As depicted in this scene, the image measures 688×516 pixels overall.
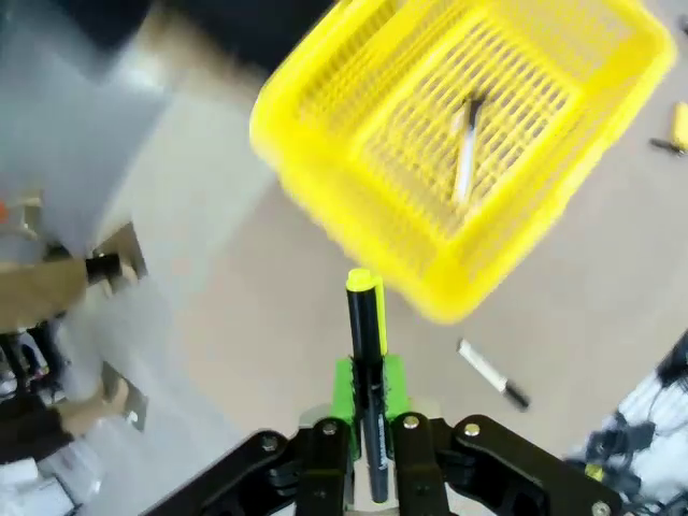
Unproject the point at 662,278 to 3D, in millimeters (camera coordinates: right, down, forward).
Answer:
(439, 24, 403)

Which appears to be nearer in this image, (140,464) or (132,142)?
(132,142)

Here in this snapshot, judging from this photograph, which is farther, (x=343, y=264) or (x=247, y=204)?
(x=247, y=204)

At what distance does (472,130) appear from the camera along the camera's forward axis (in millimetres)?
450

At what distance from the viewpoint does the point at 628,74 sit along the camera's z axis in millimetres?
281

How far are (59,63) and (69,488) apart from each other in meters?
3.347

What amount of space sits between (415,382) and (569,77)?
0.457m

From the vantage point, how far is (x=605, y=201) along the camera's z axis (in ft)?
1.375

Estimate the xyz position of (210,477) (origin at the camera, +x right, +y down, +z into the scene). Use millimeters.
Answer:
(-34, 56, 86)

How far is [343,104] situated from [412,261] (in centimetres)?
19.3

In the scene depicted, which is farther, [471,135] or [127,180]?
[127,180]

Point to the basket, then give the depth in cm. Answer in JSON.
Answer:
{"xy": [355, 226], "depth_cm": 33.1}

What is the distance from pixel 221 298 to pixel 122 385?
5.735 ft

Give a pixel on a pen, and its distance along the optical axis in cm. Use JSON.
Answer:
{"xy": [366, 324], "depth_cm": 13.1}

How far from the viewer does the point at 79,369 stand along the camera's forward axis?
6.569 ft

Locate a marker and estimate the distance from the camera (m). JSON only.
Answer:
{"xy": [493, 372], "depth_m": 0.481}

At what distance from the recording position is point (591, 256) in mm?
432

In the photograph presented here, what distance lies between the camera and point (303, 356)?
55.7cm

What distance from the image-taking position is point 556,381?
18.05 inches

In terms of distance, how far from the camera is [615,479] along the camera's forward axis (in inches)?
21.04
